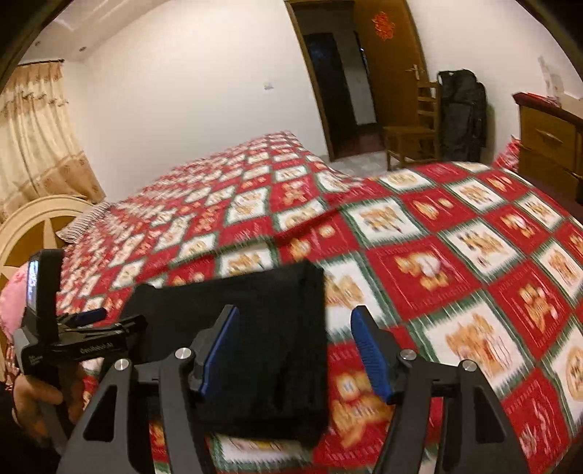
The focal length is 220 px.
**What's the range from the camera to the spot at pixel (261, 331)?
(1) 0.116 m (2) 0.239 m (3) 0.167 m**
(3) 0.167 m

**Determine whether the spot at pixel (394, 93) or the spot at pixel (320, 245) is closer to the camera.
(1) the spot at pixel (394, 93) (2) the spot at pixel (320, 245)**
(2) the spot at pixel (320, 245)

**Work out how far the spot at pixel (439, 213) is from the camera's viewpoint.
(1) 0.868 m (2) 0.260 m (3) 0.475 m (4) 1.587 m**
(2) 0.260 m

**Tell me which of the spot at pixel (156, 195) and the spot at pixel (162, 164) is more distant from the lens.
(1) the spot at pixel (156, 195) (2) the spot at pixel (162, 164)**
(2) the spot at pixel (162, 164)

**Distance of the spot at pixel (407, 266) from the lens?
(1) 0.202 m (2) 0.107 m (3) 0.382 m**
(1) 0.202 m

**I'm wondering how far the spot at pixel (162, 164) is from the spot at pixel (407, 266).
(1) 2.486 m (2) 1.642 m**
(1) 2.486 m

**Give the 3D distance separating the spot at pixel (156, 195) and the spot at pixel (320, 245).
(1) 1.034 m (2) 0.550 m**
(1) 1.034 m

